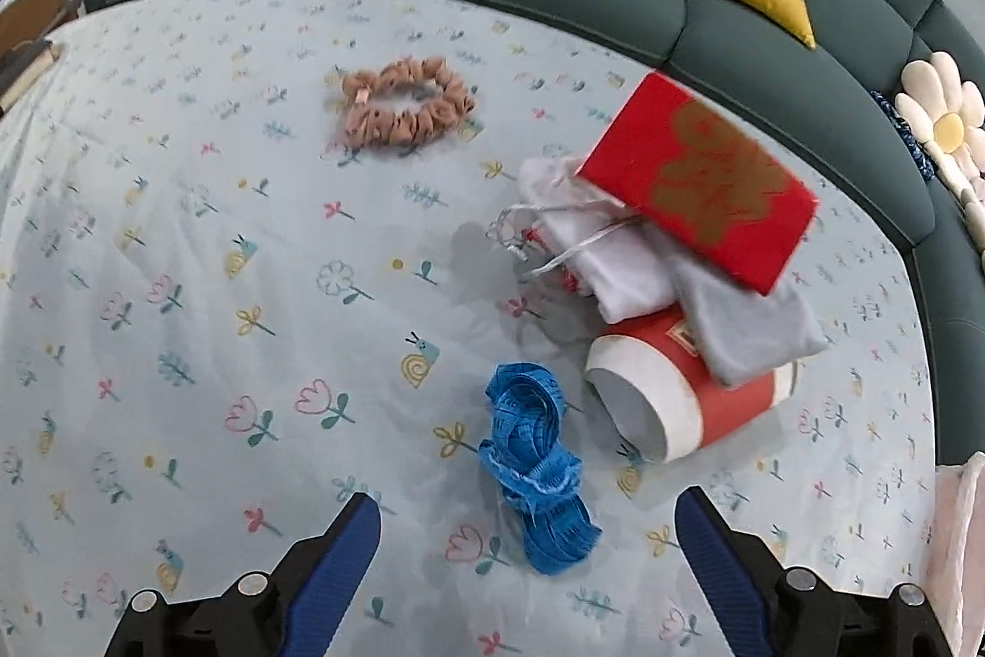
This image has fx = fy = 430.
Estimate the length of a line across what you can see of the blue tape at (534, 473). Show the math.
Actual size ≈ 8.0 cm
Edge pixels: (504, 364), (561, 572)
Size in the image = √((561 − 504)² + (572 − 364)²) = 216 px
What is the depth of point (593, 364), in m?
0.166
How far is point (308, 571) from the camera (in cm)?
7.7
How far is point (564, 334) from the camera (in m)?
0.185
